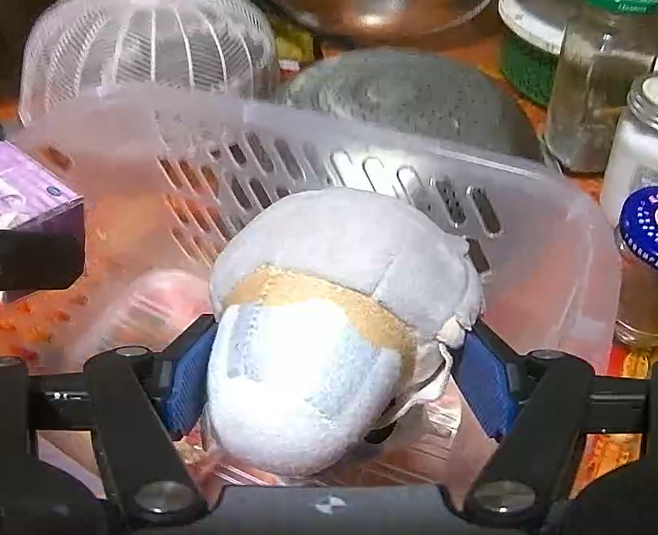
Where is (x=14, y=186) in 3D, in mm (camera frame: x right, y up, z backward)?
(-112, 26, -183)

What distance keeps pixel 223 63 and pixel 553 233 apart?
0.948 feet

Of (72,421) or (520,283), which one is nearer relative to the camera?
(72,421)

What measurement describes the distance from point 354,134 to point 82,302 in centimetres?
20.8

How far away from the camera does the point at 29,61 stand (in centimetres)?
40.4

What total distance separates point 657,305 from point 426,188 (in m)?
0.15

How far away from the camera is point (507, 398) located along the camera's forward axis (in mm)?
100

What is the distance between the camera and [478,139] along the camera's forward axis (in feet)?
1.15

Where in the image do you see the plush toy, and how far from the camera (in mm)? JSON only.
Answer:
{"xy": [338, 332], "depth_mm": 118}

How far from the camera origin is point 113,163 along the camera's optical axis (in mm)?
316

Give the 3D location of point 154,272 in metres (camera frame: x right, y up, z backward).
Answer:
(-0.114, -0.005, -0.368)

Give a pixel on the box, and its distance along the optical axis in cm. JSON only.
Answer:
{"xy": [8, 195], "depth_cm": 17.8}

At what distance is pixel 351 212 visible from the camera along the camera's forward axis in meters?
0.14

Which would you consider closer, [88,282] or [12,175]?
[12,175]

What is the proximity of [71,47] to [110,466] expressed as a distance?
0.39 metres

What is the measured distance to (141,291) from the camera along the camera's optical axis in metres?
0.36

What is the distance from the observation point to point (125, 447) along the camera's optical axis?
0.07 metres

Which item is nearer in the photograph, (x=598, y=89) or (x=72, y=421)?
(x=72, y=421)

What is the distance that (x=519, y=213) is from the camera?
9.14 inches
